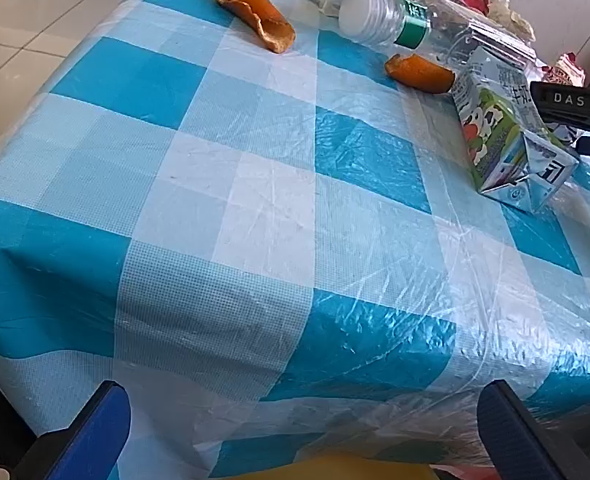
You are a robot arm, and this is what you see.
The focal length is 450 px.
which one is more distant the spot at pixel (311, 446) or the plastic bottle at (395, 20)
the plastic bottle at (395, 20)
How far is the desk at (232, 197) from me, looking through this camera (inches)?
about 6 in
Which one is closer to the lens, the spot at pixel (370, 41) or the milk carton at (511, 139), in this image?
the milk carton at (511, 139)
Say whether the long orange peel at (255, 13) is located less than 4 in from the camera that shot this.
no
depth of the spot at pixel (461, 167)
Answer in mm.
about 221 mm
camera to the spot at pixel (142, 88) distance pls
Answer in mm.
about 162 mm
